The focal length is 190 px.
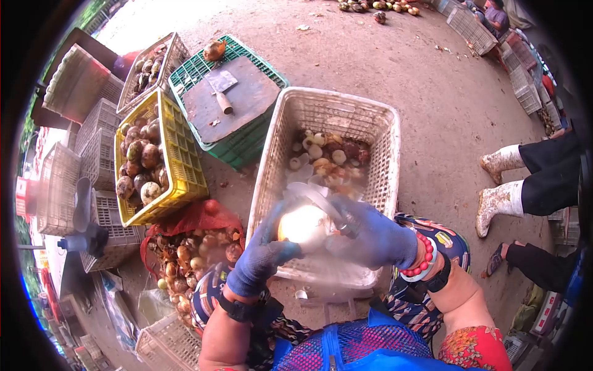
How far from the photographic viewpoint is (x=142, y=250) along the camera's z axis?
67.7 centimetres

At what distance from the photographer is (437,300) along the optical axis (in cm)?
23.0

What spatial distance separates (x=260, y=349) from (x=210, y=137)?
1.865 ft

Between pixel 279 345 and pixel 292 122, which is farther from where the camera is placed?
pixel 292 122

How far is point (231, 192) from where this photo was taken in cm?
76.3

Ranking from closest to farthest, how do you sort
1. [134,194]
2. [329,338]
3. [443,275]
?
[443,275] < [329,338] < [134,194]

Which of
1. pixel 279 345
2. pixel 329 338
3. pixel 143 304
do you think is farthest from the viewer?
pixel 143 304

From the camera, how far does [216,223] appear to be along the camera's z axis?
66.3 cm

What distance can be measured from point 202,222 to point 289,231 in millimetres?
561

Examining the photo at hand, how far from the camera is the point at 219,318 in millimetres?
238

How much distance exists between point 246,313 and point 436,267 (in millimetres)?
293

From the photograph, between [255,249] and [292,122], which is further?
[292,122]

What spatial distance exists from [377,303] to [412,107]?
0.916 metres

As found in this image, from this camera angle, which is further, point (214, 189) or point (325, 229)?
point (214, 189)

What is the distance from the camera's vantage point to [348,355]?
19.8 centimetres

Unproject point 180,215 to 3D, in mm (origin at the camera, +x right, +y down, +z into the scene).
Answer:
(-578, 84, 767)

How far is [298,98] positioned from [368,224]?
471mm

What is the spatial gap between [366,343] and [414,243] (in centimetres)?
16.4

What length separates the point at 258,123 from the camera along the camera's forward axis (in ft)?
1.894

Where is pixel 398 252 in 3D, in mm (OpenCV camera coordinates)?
(115, 65, 201)

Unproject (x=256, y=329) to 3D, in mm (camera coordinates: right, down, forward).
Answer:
(-89, 255, 299)

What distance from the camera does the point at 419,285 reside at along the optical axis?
234 millimetres

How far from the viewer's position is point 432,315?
10.31 inches
